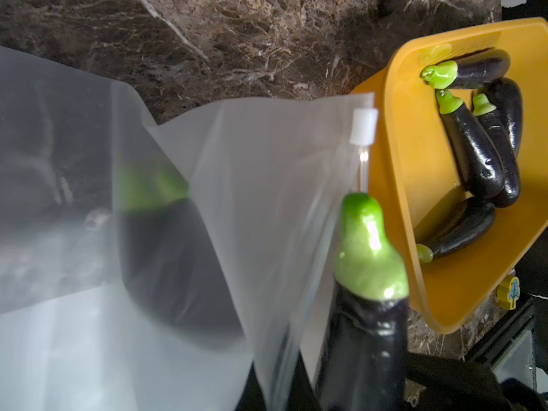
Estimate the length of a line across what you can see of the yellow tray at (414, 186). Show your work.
Real size ≈ 24.9 cm
Edges: (447, 32), (490, 292)
Size in pixels = √((490 − 447)² + (292 − 32)²) = 264 px
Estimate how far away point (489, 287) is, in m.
0.251
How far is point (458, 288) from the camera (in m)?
0.258
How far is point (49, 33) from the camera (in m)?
0.140
